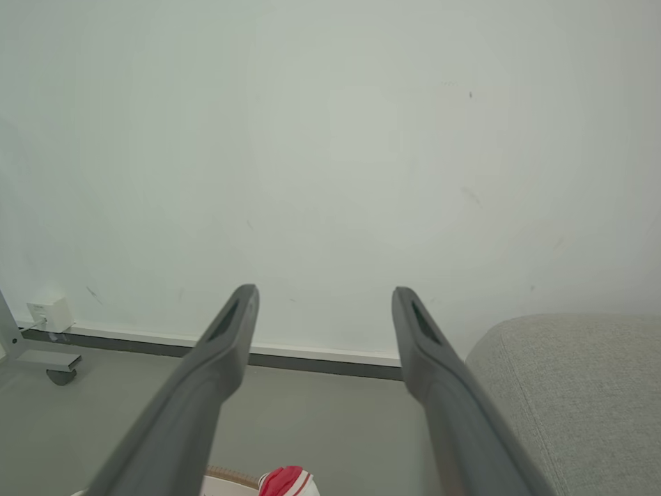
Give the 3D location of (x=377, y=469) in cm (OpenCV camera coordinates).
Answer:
(8.4, 40.3, 58.8)

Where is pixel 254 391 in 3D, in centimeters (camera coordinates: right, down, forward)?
(-18.2, 33.9, 78.0)

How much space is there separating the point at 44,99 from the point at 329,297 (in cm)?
71.7

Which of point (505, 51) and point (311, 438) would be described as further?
point (311, 438)

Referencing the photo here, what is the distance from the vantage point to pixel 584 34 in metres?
0.497

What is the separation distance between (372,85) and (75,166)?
2.136ft

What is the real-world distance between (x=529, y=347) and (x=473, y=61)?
1.409ft

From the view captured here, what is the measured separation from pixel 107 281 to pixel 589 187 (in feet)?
3.456

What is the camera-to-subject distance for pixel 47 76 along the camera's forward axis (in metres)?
0.679

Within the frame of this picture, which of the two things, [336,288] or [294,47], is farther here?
[336,288]

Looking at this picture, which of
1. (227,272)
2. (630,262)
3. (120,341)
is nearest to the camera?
(630,262)

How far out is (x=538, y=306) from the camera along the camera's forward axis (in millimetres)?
660

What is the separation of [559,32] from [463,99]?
0.152 meters

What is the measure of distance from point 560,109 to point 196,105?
615 mm

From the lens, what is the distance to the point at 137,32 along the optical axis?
2.016 ft

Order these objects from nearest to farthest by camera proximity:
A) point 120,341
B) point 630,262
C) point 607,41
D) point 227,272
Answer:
point 607,41 < point 630,262 < point 227,272 < point 120,341

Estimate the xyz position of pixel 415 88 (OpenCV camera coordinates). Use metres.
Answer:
(0.135, -0.256, 0.567)

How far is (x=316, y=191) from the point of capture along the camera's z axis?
0.660 metres

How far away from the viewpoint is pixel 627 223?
0.576m

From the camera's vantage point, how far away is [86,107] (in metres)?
0.687

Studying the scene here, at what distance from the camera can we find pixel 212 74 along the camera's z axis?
0.618m

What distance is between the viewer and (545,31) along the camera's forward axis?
506 millimetres
